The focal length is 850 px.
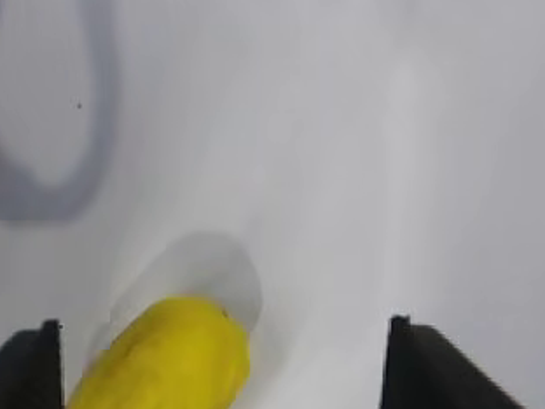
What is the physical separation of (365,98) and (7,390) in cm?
24.5

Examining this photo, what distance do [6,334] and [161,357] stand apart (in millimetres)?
73

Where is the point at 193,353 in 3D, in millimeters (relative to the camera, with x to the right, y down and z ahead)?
(-25, 46, 265)

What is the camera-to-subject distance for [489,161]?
12.67 inches

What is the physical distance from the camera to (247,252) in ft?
1.025

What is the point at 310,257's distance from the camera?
1.027 feet

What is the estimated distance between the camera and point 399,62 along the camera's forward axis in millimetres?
327

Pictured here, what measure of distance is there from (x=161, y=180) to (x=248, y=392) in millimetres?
83

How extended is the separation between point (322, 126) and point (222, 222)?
0.052 m

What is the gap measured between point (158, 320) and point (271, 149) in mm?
82

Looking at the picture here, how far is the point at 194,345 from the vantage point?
0.268 metres

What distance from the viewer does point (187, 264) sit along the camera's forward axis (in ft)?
1.020

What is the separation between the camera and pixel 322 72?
1.067ft

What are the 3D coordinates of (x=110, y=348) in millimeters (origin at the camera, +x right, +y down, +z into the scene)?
(-54, 48, 285)

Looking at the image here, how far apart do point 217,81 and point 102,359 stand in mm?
112

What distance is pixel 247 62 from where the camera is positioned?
325 millimetres

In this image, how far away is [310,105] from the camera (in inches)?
12.72

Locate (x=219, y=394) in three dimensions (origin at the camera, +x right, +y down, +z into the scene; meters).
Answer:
(-0.017, 0.059, 0.265)
